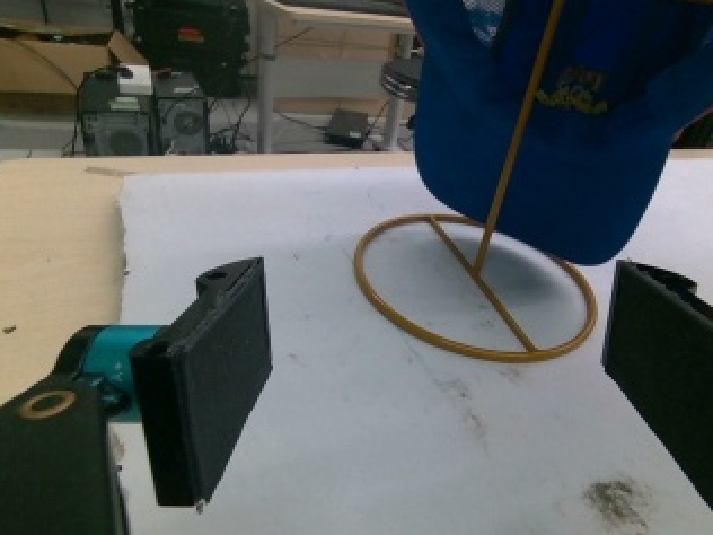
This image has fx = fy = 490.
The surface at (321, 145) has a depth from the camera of 230.6 centimetres.
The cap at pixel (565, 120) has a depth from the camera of 29.6 centimetres.
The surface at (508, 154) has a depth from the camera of 28.3 centimetres.
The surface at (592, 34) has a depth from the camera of 27.2 centimetres.
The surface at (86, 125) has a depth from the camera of 135.1 centimetres.
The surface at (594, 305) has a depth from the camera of 30.8 centimetres.
